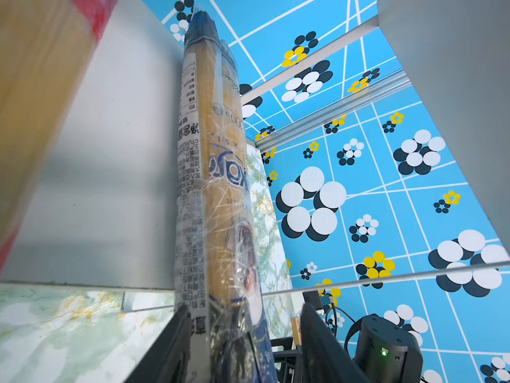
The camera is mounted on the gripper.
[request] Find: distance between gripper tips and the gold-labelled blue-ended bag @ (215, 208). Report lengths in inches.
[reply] About 2.0 in.
